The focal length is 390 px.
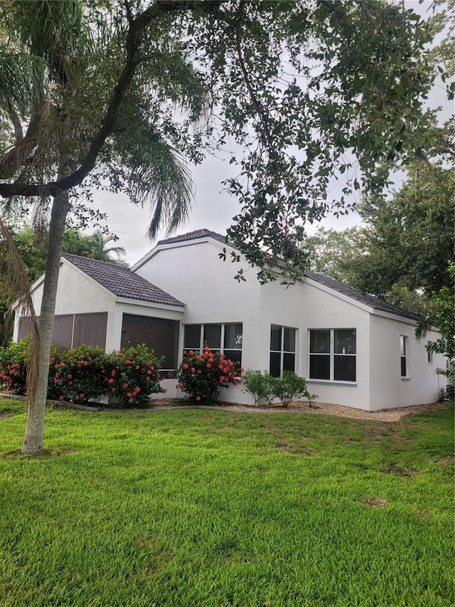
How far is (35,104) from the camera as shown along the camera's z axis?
5059mm

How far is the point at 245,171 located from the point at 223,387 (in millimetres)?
8788

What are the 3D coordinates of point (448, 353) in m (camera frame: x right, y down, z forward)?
(5.04, 1.14, 8.91)

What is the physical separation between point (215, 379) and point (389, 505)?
8.58m

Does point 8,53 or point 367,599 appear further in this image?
point 8,53

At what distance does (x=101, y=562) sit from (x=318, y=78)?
5.67 m

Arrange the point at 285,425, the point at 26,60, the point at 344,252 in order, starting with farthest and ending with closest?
1. the point at 344,252
2. the point at 285,425
3. the point at 26,60

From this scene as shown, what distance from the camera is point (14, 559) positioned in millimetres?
2945

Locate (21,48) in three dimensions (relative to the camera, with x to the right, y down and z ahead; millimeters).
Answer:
(-2774, -3431, 5266)

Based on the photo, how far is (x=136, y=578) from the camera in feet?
9.19

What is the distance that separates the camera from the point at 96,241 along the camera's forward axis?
2412 centimetres

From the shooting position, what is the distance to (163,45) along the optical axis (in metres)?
5.64

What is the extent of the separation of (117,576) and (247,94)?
6.11 m

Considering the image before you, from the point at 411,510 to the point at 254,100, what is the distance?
546cm

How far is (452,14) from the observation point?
8562 mm

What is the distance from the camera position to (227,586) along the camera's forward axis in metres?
2.75

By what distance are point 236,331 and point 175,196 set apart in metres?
6.63

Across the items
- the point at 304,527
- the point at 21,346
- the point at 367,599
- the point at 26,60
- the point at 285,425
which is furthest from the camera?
the point at 21,346

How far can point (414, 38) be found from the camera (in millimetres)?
3859

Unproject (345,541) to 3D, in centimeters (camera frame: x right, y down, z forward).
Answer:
(103, 208, 343)

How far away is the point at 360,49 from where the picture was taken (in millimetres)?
3908

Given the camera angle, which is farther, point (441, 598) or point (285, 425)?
point (285, 425)
